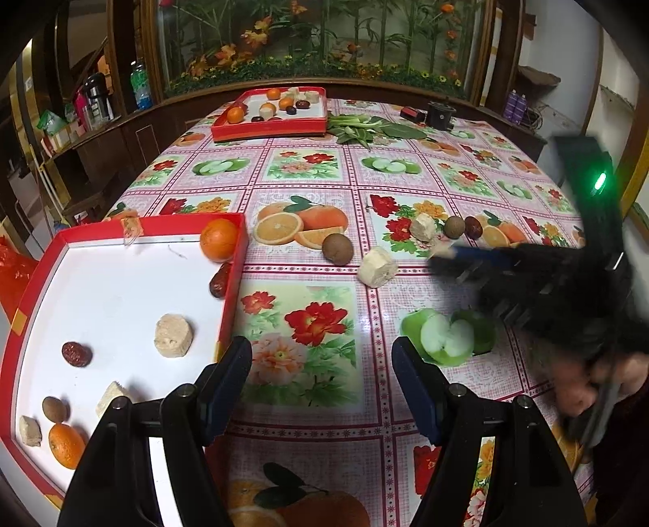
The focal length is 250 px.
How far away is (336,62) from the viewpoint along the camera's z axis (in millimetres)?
940

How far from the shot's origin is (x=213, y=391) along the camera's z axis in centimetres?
7.3

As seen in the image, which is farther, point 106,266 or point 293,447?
point 106,266

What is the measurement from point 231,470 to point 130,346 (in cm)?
11.1

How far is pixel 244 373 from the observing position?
10.0cm

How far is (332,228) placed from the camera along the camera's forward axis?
0.233 metres

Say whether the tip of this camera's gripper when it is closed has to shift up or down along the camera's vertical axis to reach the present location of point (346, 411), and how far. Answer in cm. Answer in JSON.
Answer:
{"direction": "down", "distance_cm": 4.7}

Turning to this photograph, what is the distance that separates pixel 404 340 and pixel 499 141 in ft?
2.214

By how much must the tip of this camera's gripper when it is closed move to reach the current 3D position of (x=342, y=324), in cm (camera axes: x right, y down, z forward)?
(1.5, 0.0, 4.1)

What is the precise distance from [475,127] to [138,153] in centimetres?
155.7

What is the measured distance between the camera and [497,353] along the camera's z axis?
0.154m

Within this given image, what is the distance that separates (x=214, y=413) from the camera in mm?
67

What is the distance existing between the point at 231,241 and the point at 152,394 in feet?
0.404

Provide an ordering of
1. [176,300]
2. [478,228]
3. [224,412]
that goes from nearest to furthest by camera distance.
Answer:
1. [224,412]
2. [176,300]
3. [478,228]

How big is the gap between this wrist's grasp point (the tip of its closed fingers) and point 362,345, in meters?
0.043

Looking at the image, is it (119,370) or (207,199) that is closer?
(119,370)

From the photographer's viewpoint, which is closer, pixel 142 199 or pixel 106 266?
pixel 106 266

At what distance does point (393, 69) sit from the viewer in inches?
37.89

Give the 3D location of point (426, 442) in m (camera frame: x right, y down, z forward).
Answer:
(0.064, 0.102, 0.117)

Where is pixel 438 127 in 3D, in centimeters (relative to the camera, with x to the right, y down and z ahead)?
(27.7, -34.9, 47.0)

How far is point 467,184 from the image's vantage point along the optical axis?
306mm

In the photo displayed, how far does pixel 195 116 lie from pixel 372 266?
137.5 centimetres

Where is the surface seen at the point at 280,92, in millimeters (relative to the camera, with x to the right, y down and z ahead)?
(-106, -472, 518)

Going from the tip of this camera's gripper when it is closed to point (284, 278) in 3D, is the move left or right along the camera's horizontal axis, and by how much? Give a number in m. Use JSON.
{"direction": "left", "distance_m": 0.029}

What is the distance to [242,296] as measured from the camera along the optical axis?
0.596 ft

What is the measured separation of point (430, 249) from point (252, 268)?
0.161m

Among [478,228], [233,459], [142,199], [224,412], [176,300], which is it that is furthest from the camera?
[142,199]
